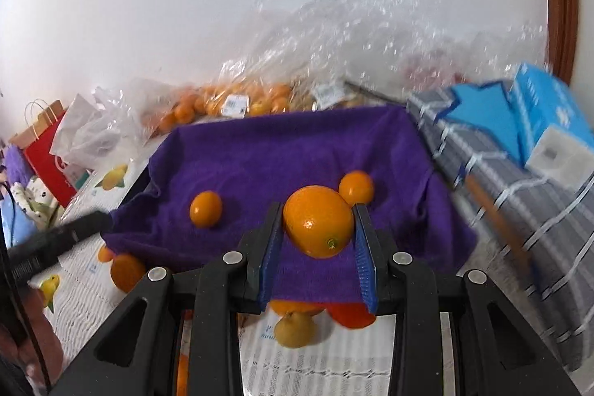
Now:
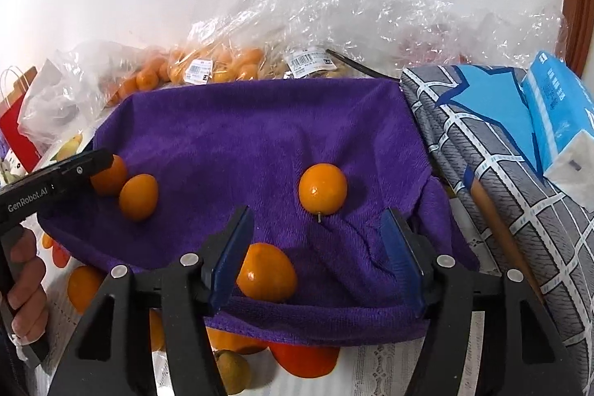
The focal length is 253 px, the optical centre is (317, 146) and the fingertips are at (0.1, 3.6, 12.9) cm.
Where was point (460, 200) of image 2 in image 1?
[459, 190]
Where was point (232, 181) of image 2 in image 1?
[282, 192]
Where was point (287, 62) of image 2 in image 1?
[314, 95]
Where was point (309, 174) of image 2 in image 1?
[344, 181]
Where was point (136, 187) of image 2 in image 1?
[202, 201]
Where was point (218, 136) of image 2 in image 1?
[264, 159]
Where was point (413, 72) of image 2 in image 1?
[416, 96]
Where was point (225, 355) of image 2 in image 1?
[296, 314]
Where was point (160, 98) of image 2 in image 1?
[206, 130]
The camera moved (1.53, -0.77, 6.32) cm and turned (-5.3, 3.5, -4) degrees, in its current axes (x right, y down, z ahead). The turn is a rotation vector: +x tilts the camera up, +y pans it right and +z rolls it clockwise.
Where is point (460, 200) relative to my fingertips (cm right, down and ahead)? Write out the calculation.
Match in image 1: (459, 190)
Lens distortion: too large to triangulate
Depth by eye ≈ 16.3 cm
Right of the camera ≈ 10.6 cm
Down from the camera ≈ 4.0 cm
From the fingertips = (right, down, depth) - fingertips = (10.6, 4.0, 16.3) - (0.1, 3.6, 12.9) = (10.5, 0.4, 3.4) cm
Between the fingers? no
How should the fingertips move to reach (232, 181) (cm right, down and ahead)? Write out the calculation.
Match in image 1: (282, 192)
Lens distortion: too large to triangulate
Depth by eye ≈ 19.3 cm
Right of the camera ≈ -6.7 cm
Down from the camera ≈ 2.8 cm
From the fingertips = (right, down, depth) - fingertips = (-6.7, 2.8, 19.3) - (0.1, 3.6, 12.9) = (-6.8, -0.8, 6.4) cm
Between the fingers? no
